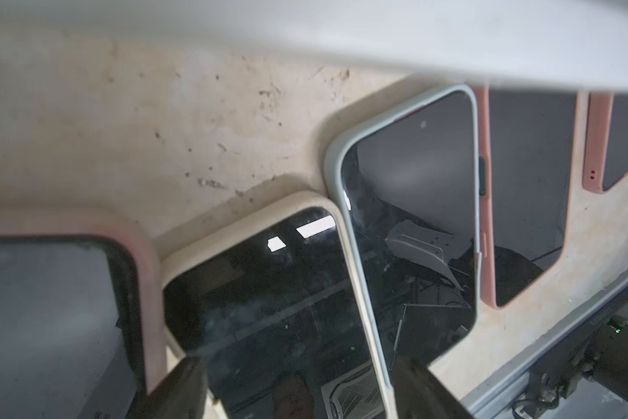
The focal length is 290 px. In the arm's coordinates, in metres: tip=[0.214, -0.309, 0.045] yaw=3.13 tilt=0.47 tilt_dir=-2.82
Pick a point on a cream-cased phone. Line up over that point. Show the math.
Cream-cased phone: at (262, 299)
Going straight down, the gripper lands at: (265, 319)
Gap right in the image ≈ -0.001 m
Gap up in the image ≈ 0.008 m
Image right, in the arm's axes = (cos(yaw), sin(yaw)) = (cos(3.13), sin(3.13)) = (-1.000, 0.012)
Image up, in the arm's axes = (-sin(yaw), cos(yaw)) = (-0.012, -1.000)
Move = gap right × image right + gap up × image up = -0.001 × (-1.000, 0.012) + 0.008 × (-0.012, -1.000) = (0.001, -0.008) m
New position = tip + move = (0.214, -0.309) + (0.001, -0.008) = (0.215, -0.317) m
Distance to move = √(0.001² + (-0.008)²) = 0.008 m
Lined up already (within 0.02 m)? 0.008 < 0.02, so yes
